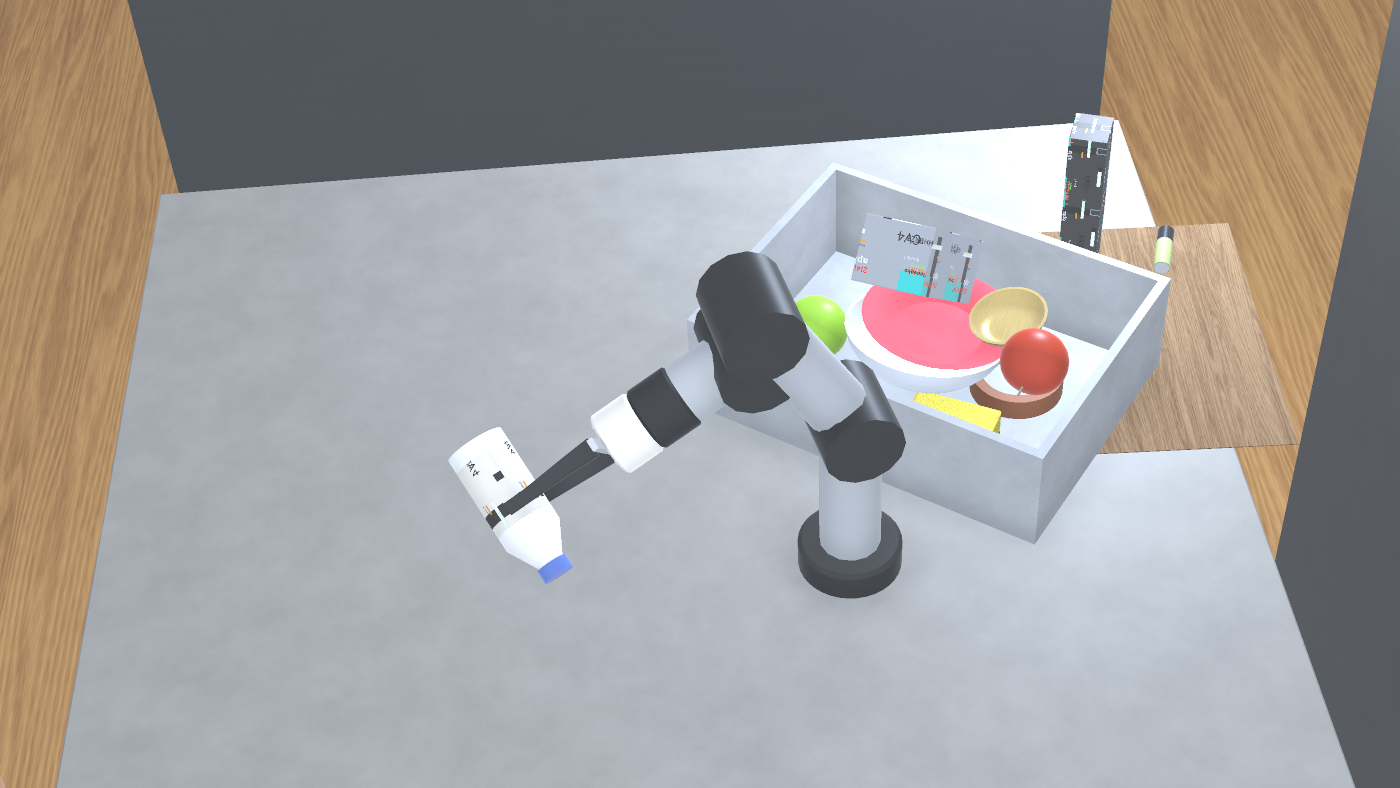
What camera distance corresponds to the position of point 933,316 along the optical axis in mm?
2267

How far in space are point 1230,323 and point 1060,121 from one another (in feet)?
1.702

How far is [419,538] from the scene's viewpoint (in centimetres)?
216.1

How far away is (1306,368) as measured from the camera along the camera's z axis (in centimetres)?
356.5

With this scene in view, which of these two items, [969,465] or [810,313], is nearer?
[969,465]

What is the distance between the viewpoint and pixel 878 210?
237.2 cm

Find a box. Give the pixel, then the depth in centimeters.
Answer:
(1086, 181), 232.3 centimeters

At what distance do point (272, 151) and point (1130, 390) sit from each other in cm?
113.4

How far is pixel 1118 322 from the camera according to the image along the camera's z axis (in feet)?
7.475

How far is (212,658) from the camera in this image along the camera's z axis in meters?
2.060

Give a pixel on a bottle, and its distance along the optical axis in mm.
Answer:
(497,485), 1913 mm

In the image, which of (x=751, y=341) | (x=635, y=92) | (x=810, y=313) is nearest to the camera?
(x=751, y=341)

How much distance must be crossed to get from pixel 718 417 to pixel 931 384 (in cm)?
23.7

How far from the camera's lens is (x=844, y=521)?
203.2 centimetres

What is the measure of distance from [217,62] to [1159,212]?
6.217ft

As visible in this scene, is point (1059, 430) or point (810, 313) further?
point (810, 313)

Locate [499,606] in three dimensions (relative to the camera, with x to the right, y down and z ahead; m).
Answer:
(-0.195, 0.207, 2.092)

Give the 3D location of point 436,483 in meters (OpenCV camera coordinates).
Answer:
(-0.271, 0.092, 2.216)

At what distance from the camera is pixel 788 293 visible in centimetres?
184.7
